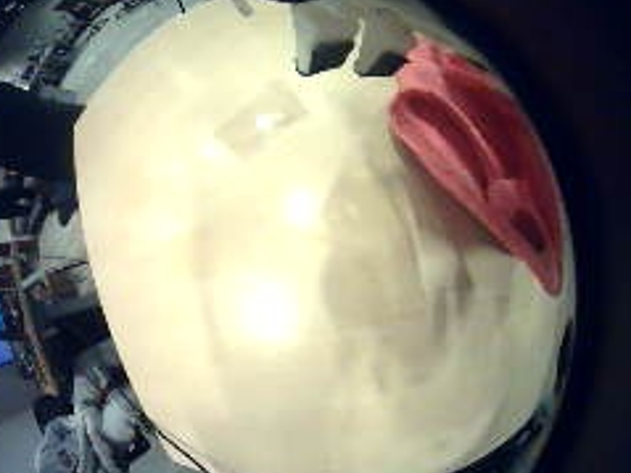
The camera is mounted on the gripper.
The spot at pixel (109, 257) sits 0.17 meters from the camera.
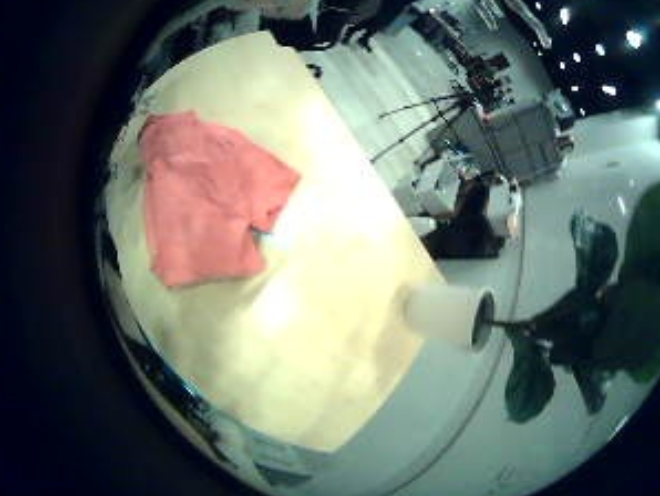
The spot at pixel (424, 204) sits 1.14 meters from the camera.
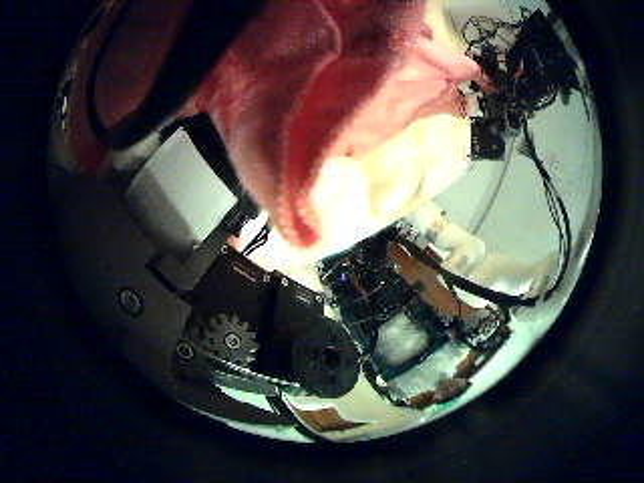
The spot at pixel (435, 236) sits 0.38 meters from the camera.
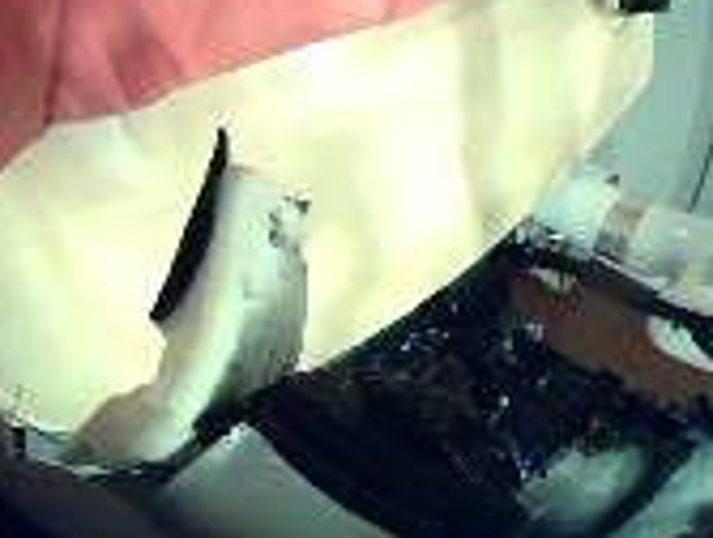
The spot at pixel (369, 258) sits 0.29 meters from the camera.
